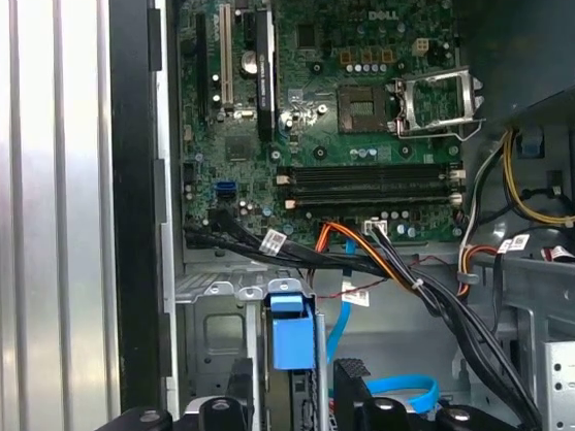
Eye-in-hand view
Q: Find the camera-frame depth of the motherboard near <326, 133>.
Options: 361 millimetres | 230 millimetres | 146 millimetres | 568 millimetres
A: 361 millimetres
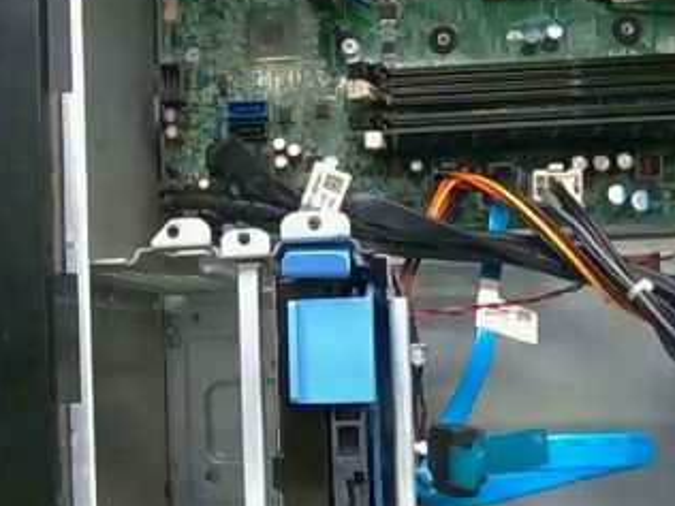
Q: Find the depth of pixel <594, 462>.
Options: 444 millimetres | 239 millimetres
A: 239 millimetres
